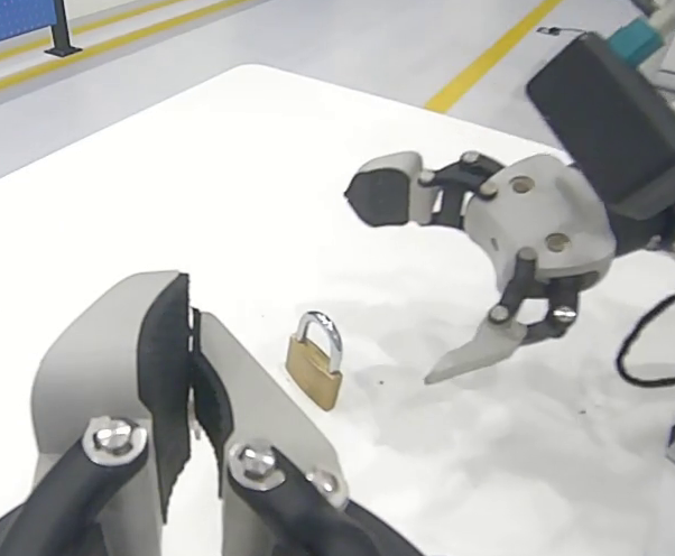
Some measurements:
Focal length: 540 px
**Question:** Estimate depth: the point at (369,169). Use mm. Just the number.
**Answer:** 348

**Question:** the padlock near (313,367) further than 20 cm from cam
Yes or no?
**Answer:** Yes

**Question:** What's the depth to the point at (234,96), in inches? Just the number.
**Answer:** 28.0

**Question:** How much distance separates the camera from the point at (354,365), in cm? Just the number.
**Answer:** 38.4

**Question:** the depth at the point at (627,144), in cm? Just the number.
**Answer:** 21.9

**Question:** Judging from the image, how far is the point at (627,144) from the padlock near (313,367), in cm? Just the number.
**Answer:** 19.8

